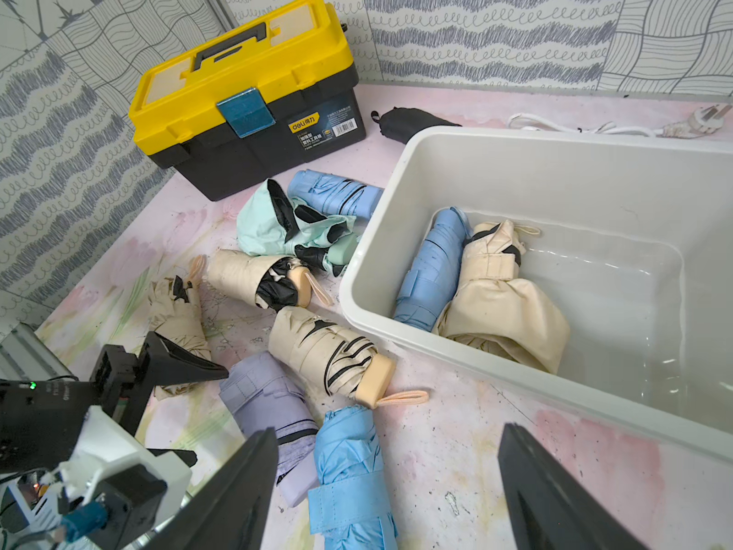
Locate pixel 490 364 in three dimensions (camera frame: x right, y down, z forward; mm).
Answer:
(81, 54, 196)

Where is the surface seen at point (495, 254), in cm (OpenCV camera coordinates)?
(14.4, -2.1, 33.1)

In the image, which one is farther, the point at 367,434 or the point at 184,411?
the point at 184,411

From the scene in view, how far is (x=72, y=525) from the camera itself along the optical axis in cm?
18.9

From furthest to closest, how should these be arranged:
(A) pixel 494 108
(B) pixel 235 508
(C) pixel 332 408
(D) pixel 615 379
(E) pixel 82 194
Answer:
(E) pixel 82 194
(A) pixel 494 108
(C) pixel 332 408
(D) pixel 615 379
(B) pixel 235 508

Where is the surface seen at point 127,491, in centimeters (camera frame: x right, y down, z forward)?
(-14.8, 12.5, 20.3)

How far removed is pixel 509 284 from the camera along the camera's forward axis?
0.30 meters

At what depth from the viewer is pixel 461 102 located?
54.6cm

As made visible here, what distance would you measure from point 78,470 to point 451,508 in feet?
0.98

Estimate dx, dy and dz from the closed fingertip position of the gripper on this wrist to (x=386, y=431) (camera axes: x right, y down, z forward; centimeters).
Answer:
(1.7, 10.9, 23.9)

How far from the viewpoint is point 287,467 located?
32.1 centimetres

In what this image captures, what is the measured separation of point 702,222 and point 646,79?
1.091ft

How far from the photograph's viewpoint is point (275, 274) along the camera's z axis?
0.41 m

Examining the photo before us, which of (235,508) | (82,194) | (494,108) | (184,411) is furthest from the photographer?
(82,194)

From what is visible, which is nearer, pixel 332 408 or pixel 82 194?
pixel 332 408

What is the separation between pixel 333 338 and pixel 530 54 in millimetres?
535

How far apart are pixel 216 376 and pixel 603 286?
16.75 inches

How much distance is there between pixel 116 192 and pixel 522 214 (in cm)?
78.8

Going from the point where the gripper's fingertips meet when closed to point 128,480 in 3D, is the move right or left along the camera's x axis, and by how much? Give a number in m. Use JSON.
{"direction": "left", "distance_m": 0.157}

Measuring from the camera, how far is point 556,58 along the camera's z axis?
47.9 cm

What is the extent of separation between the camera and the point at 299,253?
16.89 inches

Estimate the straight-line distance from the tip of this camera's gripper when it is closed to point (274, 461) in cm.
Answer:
3.5

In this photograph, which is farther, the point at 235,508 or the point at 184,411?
the point at 184,411

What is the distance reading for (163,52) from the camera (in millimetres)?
677

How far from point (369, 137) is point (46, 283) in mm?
676

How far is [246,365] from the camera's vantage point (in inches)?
14.98

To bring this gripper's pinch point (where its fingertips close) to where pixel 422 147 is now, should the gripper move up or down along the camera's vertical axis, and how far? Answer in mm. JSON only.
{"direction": "up", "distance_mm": 174}
